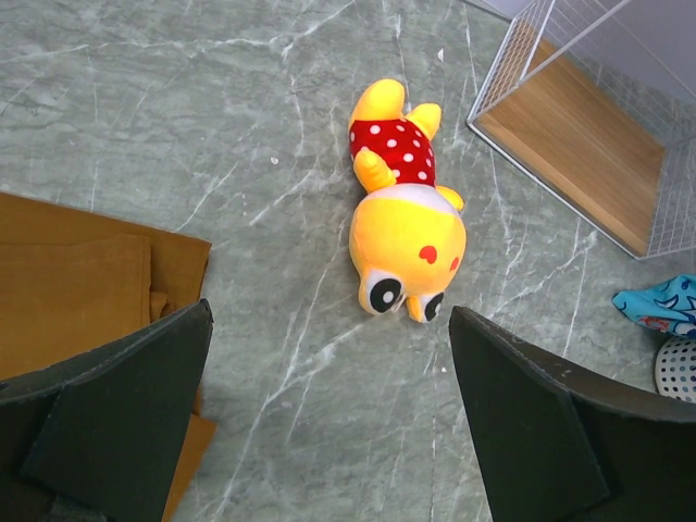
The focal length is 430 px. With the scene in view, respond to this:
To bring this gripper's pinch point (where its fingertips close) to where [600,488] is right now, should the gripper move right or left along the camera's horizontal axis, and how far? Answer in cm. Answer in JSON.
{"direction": "right", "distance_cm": 4.4}

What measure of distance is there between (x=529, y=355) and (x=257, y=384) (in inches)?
11.26

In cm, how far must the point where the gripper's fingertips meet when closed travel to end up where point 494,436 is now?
6.7

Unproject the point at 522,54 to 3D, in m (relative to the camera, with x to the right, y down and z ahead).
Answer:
(0.195, -0.231, 0.467)

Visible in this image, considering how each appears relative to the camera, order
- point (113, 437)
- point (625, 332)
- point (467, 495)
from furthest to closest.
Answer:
point (625, 332), point (467, 495), point (113, 437)

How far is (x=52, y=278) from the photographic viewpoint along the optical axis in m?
0.255

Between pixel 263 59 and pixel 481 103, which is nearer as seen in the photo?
pixel 263 59

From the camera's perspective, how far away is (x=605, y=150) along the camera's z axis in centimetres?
55.8

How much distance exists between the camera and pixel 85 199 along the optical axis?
325 millimetres

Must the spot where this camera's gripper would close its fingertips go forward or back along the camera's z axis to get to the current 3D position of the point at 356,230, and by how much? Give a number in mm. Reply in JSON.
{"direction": "forward", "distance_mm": 195}

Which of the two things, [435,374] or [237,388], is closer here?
[237,388]

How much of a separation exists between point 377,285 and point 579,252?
0.320 m

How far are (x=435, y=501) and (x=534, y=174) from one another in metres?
0.376

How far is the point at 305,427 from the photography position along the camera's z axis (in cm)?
35.5

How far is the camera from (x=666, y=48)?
52.0cm

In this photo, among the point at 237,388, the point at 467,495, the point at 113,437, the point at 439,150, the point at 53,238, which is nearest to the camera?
the point at 113,437

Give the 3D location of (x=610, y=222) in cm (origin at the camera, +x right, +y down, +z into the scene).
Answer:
(33.5, -5.3, 53.6)

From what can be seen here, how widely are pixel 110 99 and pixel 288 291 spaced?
0.216 metres

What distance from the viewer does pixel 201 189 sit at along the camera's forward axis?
36.0 centimetres

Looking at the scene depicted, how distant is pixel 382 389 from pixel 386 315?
2.66 inches

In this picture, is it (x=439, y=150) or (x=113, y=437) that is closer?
(x=113, y=437)

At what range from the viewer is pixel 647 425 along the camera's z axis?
0.051 m

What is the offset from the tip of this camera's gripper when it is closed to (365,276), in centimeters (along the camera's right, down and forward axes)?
(2.1, -0.7, 19.3)

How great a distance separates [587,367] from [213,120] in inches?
18.94

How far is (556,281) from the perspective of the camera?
1.626ft

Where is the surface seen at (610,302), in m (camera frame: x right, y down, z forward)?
(0.328, 0.049, 0.524)

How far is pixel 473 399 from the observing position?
4.74 inches
